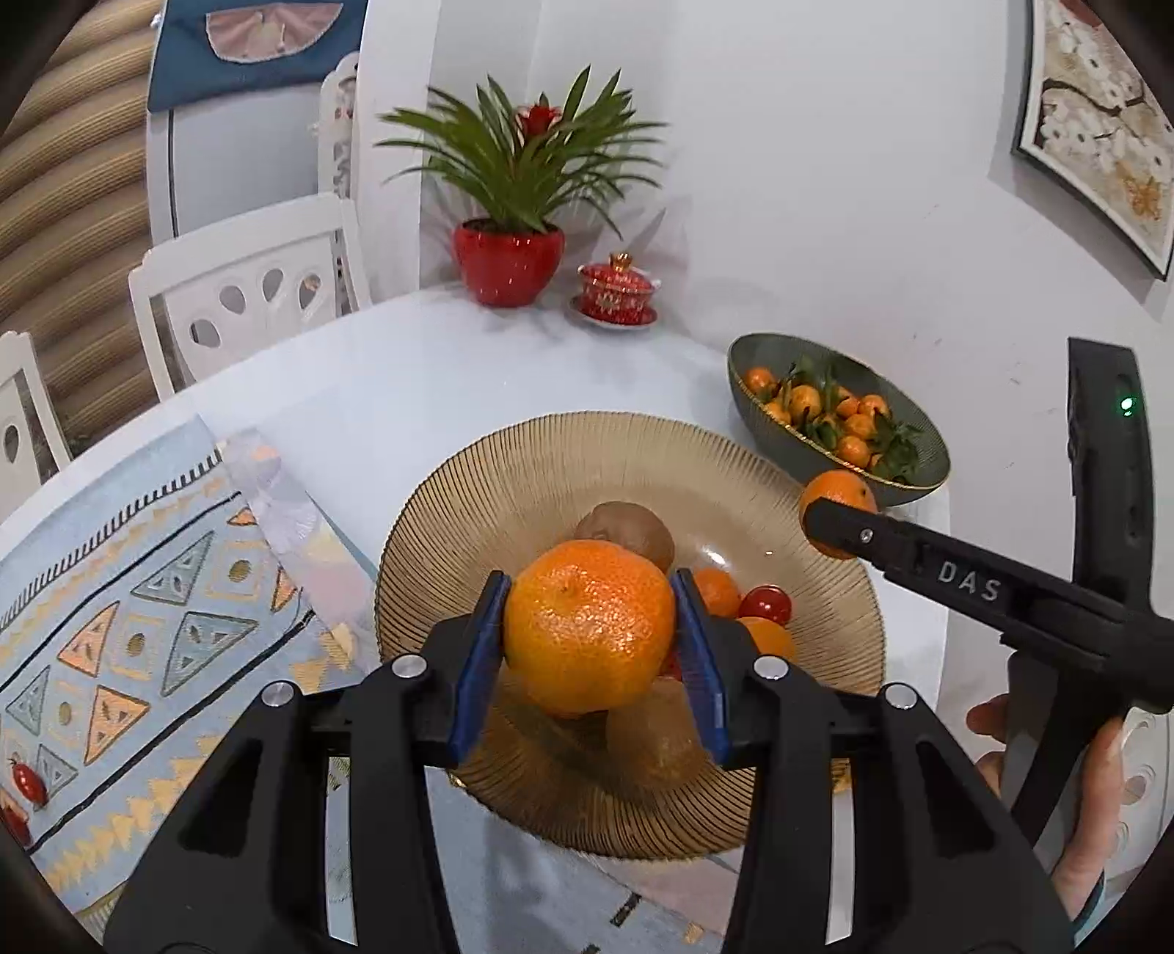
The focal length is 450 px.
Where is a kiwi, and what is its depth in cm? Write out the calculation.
Location: (624, 527)
Opposite edges: (586, 514), (675, 547)
Size in pixels = sqrt((675 - 586)^2 + (547 - 514)^2) = 95 px
Real size: about 5.7 cm
Depth = focal length * real size / size in pixels = 450 * 5.7 / 95 = 27.0 cm
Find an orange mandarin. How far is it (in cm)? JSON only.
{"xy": [588, 624], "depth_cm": 9.4}
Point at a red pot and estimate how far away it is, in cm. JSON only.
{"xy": [508, 259], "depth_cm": 52.7}
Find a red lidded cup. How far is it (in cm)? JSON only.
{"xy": [615, 294], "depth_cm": 53.1}
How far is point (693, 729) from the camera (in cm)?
16.9
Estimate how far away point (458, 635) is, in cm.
9.0
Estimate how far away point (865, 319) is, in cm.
45.7
